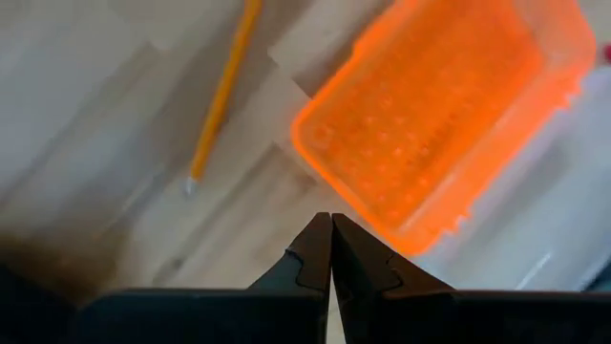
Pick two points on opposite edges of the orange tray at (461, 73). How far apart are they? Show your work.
True size ≈ 14.2 cm
Opposite edges: (373, 25), (515, 152)
Size in pixels = sqrt((515 - 373)^2 + (152 - 25)^2) = 191 px
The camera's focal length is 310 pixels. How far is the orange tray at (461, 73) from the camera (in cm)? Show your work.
Distance = focal length * true size / size in pixels = 310 * 14.2 / 191 = 23.0 cm
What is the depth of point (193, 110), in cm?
20.0
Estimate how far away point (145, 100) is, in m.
0.193
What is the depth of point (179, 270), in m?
0.214
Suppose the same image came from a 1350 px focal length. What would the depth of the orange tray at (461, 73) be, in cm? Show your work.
Distance = focal length * true size / size in pixels = 1350 * 14.2 / 191 = 100.4 cm
